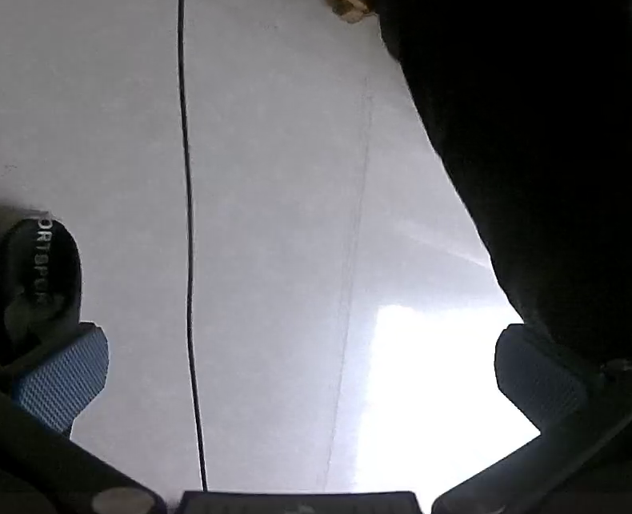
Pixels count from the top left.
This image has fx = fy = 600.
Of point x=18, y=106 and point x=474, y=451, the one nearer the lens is point x=18, y=106.
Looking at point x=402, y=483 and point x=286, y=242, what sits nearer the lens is point x=286, y=242.
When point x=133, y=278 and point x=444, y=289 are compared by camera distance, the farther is point x=444, y=289.
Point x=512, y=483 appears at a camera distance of 0.068 metres.
